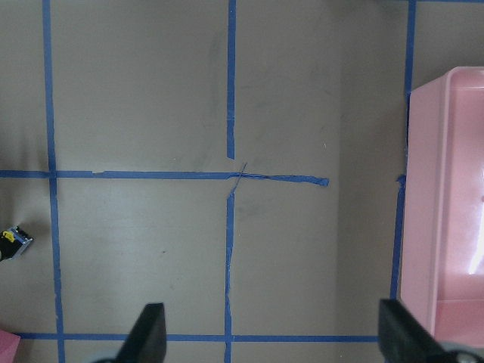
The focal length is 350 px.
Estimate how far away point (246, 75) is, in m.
0.463
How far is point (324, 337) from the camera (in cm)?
51.0
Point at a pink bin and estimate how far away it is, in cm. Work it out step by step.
Location: (439, 173)
Edges: (442, 76), (442, 340)
Apparent size = 340 - 76 = 264 px
Actual size ~ 30.7 cm
Depth = focal length * actual size / apparent size = 350 * 30.7 / 264 = 40.7 cm
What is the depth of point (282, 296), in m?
0.502
